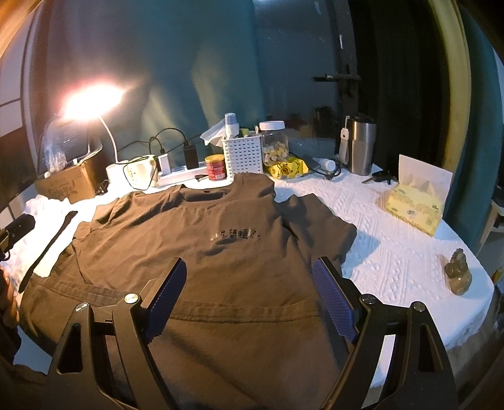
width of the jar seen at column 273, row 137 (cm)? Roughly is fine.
around 7 cm
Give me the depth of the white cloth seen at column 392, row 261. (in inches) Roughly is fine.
around 9 in
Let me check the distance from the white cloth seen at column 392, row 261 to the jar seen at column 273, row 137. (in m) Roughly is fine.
around 0.39 m
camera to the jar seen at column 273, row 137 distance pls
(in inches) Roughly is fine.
around 18 in
